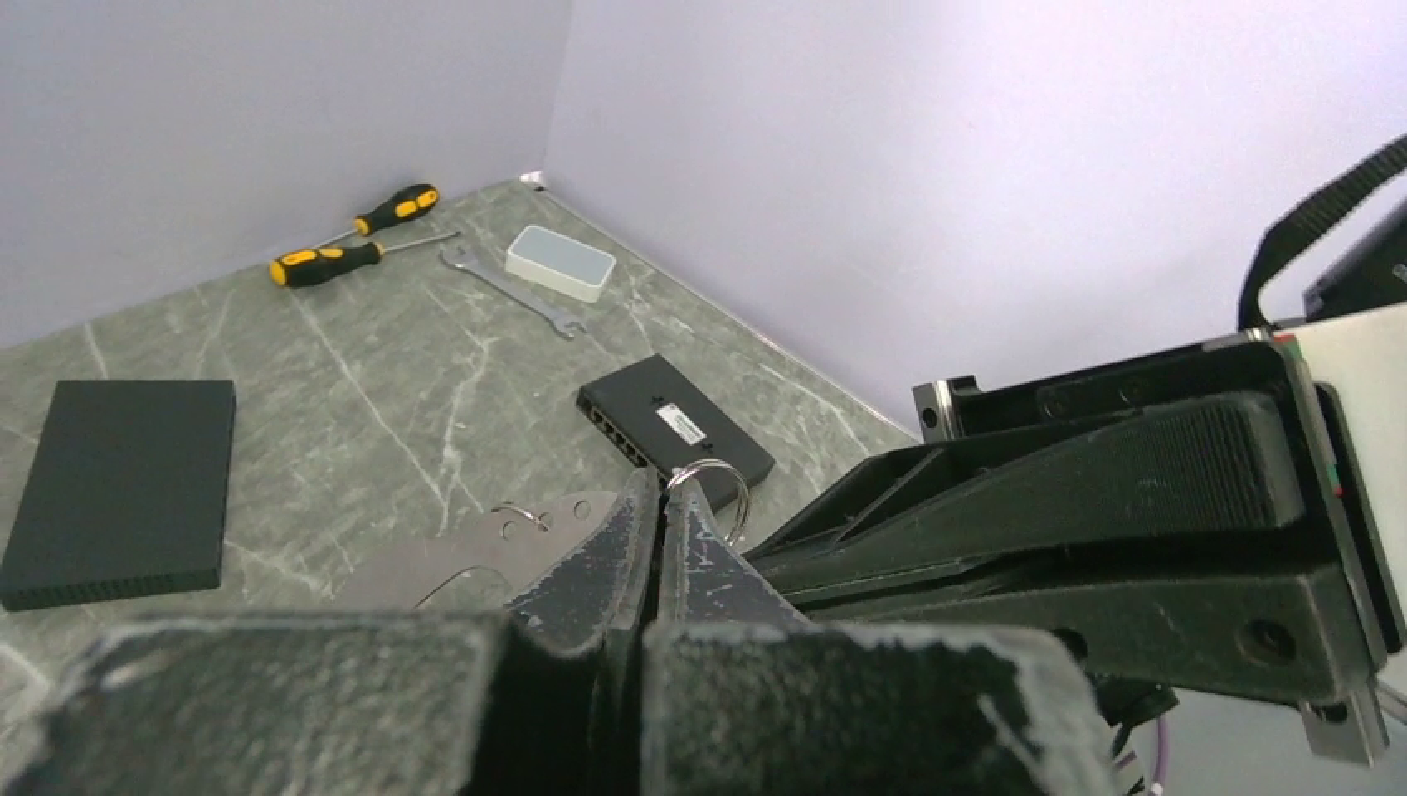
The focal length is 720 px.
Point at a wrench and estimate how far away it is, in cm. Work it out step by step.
Position in the image: (457, 257)
Opposite edges: (441, 247), (583, 333)
Size in the image = sqrt((583 - 441)**2 + (333 - 247)**2) = 166 px
Real size ~ 17.9 cm
Depth = focal length * real size / size in the image = 720 * 17.9 / 166 = 77.6 cm
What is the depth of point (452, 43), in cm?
69.2
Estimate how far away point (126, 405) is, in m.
0.478
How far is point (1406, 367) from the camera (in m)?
0.120
